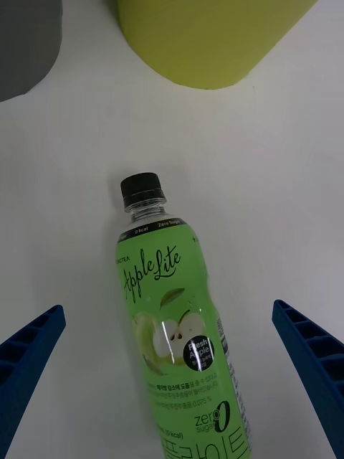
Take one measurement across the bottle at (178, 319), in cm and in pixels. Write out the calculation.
Physical size ~ 5.8 cm
Opposite edges: (133, 332), (216, 310)
Size in pixels = sqrt((216 - 133)**2 + (332 - 310)**2) = 86 px
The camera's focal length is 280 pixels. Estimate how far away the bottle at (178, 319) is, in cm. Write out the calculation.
Distance from the camera = focal length * physical size / size in pixels = 280 * 5.8 / 86 = 18.9 cm
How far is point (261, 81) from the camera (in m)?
0.30
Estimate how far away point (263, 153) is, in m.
0.29
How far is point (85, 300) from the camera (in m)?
0.22
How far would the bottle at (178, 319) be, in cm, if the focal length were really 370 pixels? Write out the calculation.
Distance from the camera = focal length * physical size / size in pixels = 370 * 5.8 / 86 = 25.0 cm
